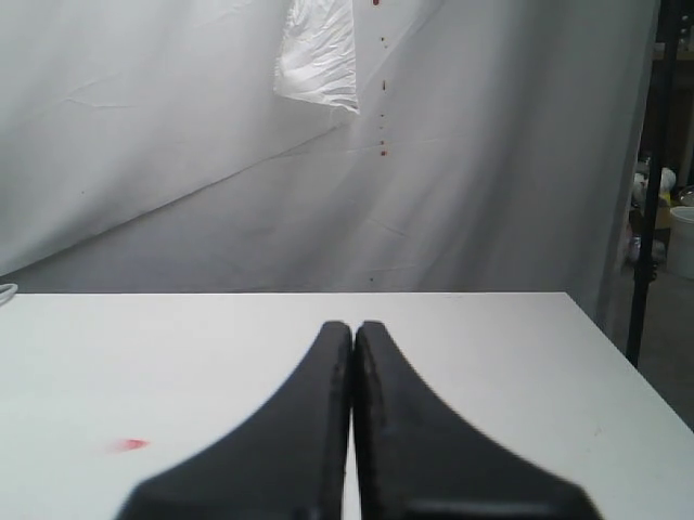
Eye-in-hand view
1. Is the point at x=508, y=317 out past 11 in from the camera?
Yep
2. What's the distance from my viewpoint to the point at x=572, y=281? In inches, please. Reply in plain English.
The range from the camera to the point at x=572, y=281 is 40.9 in.
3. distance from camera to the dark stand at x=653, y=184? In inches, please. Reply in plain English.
The range from the camera to the dark stand at x=653, y=184 is 35.5 in.
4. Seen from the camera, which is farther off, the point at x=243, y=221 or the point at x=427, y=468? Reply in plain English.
From the camera's viewpoint, the farther of the point at x=243, y=221 and the point at x=427, y=468 is the point at x=243, y=221.
